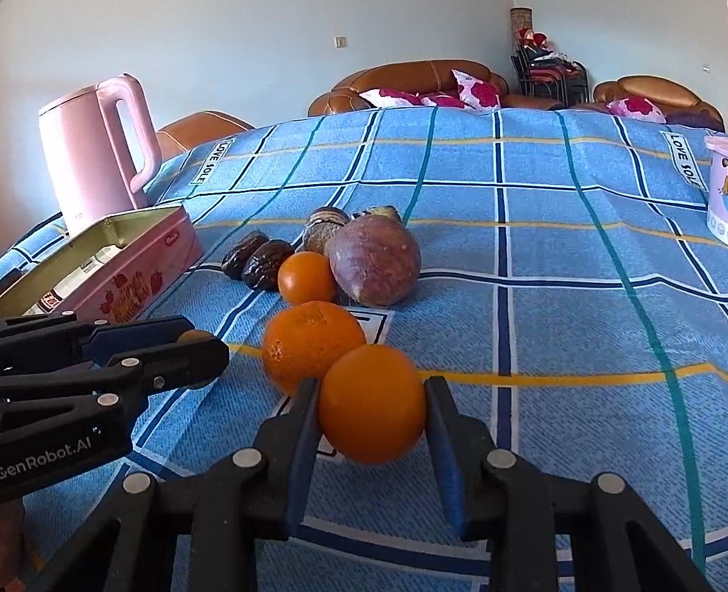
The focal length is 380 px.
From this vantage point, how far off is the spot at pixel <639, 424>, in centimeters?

11.2

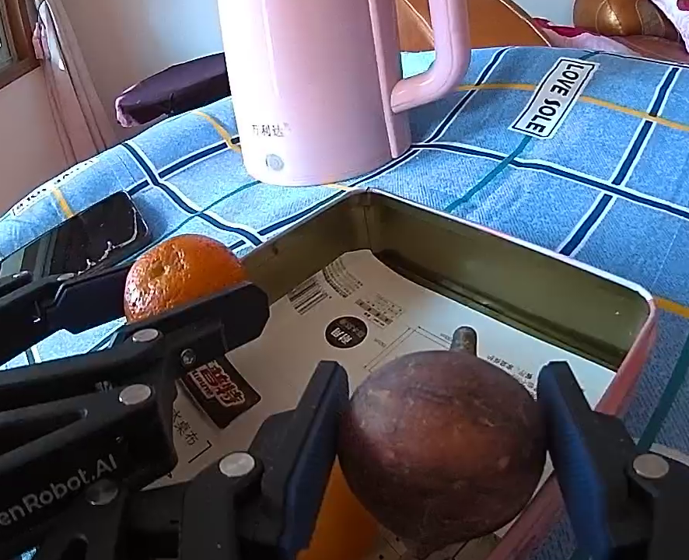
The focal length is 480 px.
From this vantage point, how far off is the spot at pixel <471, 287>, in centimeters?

21.3

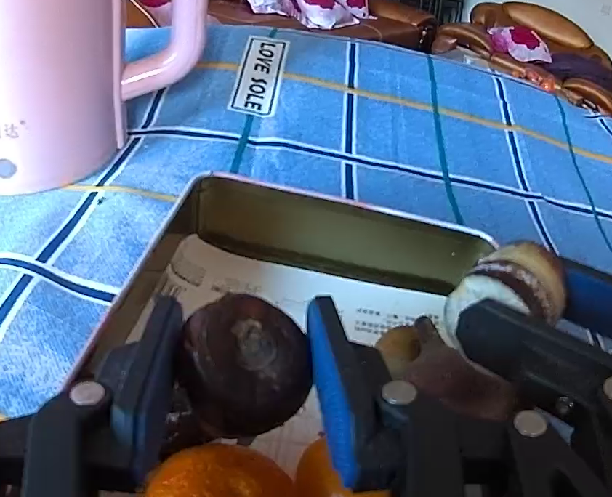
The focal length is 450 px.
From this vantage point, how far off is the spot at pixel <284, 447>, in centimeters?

15.5

